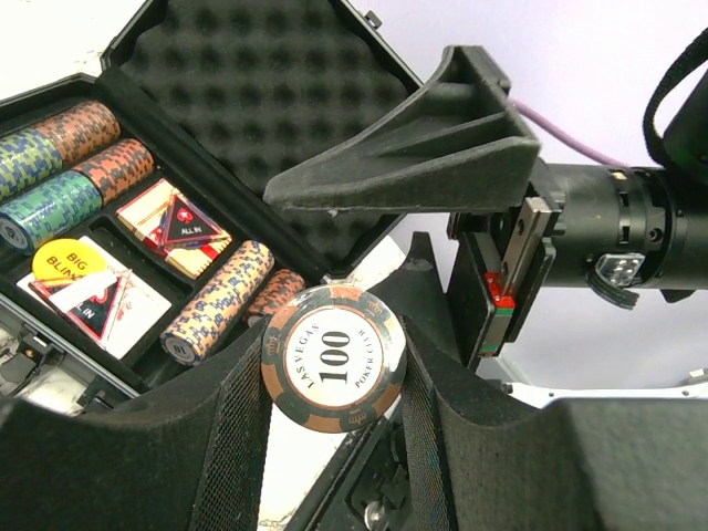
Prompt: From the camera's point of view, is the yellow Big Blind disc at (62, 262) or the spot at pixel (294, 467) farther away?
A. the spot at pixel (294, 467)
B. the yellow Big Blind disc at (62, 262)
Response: A

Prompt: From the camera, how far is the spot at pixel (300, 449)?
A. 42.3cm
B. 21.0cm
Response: A

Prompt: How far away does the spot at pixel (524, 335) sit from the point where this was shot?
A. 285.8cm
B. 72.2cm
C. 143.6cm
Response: B

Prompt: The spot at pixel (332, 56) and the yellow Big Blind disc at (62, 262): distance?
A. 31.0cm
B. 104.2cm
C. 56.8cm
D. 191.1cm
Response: A

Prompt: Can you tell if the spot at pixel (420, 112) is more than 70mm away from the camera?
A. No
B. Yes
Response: B

